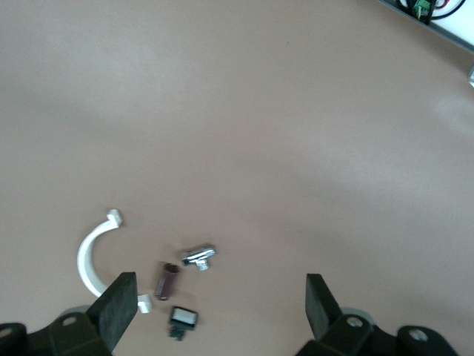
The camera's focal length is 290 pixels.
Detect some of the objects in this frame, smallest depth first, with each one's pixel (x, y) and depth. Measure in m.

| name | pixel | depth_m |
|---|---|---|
| silver metal fitting | [198, 256] | 0.511 |
| dark brown cylinder | [170, 271] | 0.511 |
| white curved handle | [87, 274] | 0.512 |

